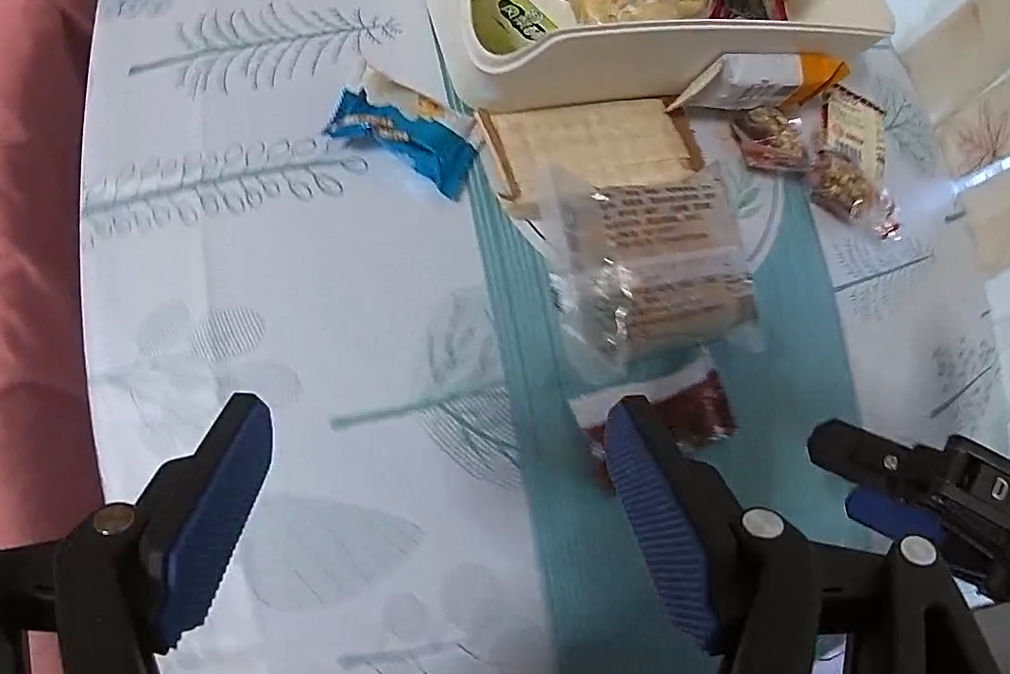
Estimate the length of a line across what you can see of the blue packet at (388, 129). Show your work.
Actual size ≈ 7.6 cm
Endpoints: (339, 104), (468, 171)
Size in pixels = sqrt((468 - 339)^2 + (171 - 104)^2) = 145 px
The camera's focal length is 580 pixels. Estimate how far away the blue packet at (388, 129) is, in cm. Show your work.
Distance from the camera = focal length * actual size / size in pixels = 580 * 7.6 / 145 = 30.4 cm
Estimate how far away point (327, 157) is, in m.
0.304
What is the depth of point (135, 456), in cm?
25.0
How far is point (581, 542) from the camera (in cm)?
26.2
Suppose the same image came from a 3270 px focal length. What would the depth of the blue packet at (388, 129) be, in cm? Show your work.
Distance from the camera = focal length * actual size / size in pixels = 3270 * 7.6 / 145 = 171.4 cm
